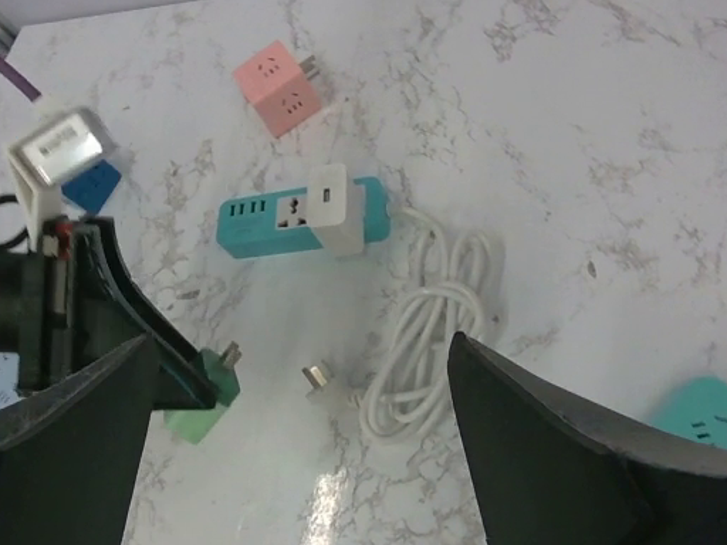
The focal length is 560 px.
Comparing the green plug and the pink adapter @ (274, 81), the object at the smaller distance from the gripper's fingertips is the green plug.
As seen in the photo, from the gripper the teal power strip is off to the left.
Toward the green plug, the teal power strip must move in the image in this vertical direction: down.
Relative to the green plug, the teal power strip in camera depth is farther.
